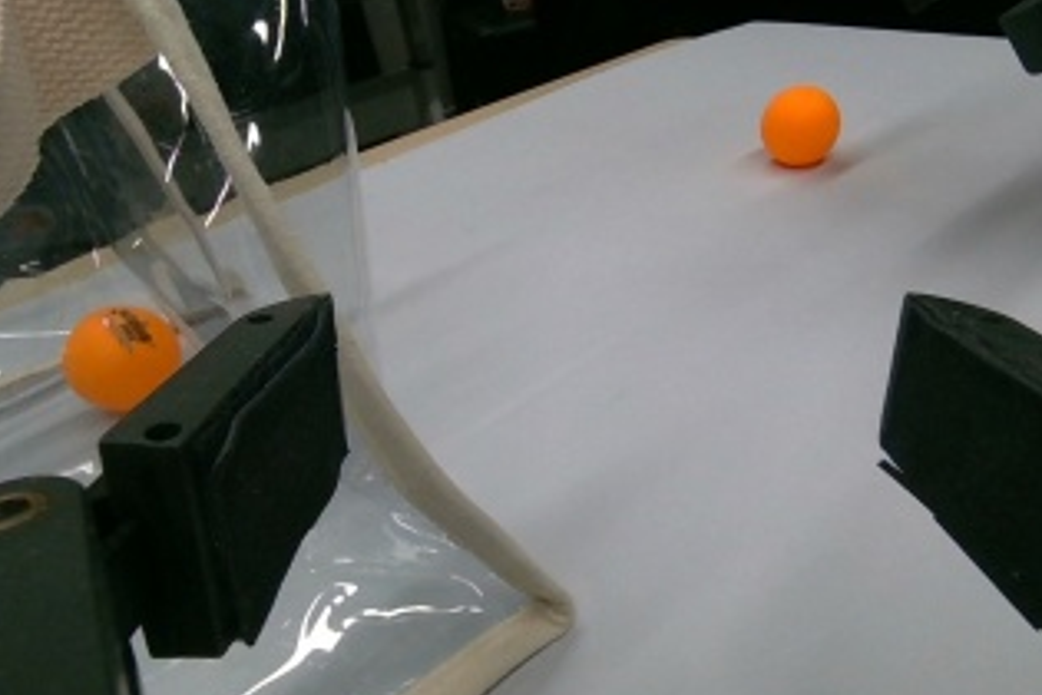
Operator: Measure the width of the loose ball at x=798, y=124 from the image. Report lengths in centimetres. Round it. Tell me briefly.
Robot: Close to 4 cm.
Operator: Is it the loose ball at x=798, y=124 or the inner ball at x=124, y=355 that's closer to the camera? Answer in a sentence.
Robot: The inner ball is the nearer one.
